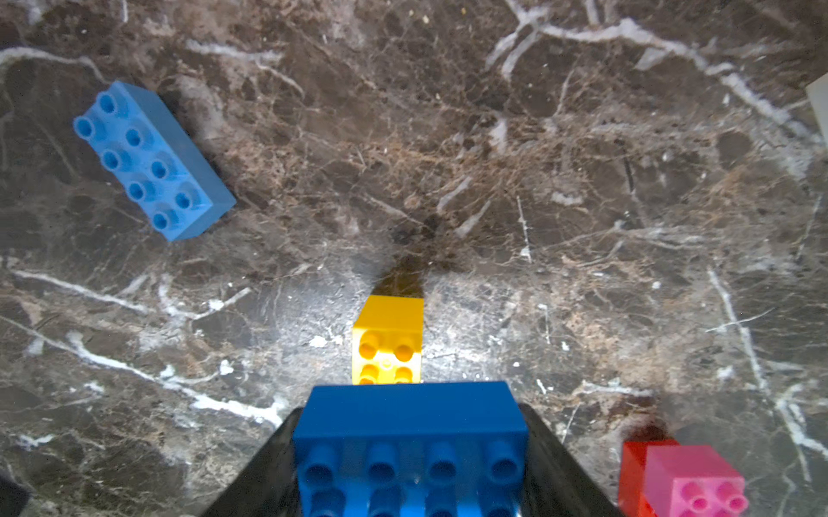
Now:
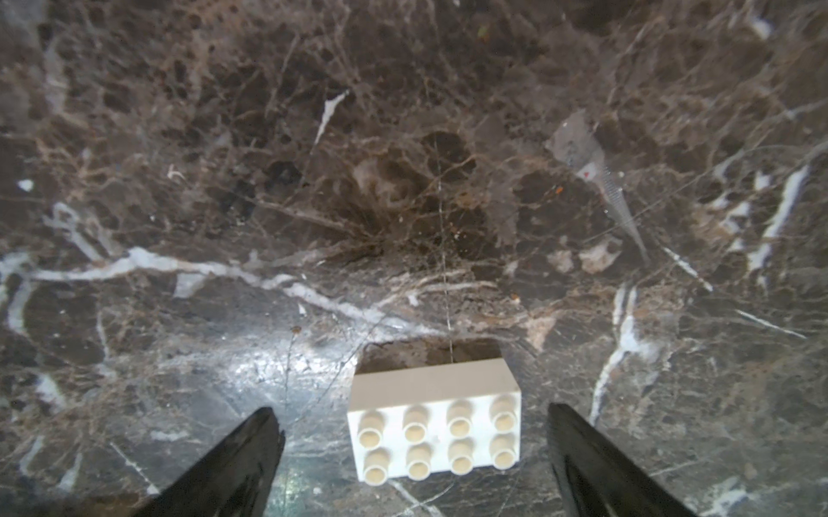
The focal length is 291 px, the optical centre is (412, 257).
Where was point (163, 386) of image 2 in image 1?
[585, 150]
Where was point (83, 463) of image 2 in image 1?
[487, 212]
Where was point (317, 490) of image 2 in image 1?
[657, 285]
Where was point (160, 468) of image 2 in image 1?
[542, 231]
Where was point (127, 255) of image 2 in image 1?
[618, 24]
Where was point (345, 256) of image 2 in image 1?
[784, 55]
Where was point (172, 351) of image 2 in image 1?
[608, 118]
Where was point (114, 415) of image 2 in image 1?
[533, 170]
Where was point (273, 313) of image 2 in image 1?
[702, 98]
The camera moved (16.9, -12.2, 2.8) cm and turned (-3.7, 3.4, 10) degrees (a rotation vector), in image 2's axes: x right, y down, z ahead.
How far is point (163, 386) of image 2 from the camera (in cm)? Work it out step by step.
Same point in image 1: (585, 150)
Lens distortion: small
With the camera's turn undone = (585, 150) rotated by (3.7, -3.4, -10) degrees = (545, 105)
Parallax in x = 545 − 163 = 382 px
Pixels from centre = 545 − 412 = 133 px
Depth = (focal length × move right − pixels from centre × move ahead) / parallax = (291 × 16.9 − 133 × 2.8) / 382 = (4917.9 − 372.4) / 382 = 4545.5 / 382 = 11.9 cm
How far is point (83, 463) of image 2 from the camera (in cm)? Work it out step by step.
Same point in image 1: (487, 212)
Lens distortion: small, but non-square pixels can throw off triangulation
Depth ≈ 12.6 cm
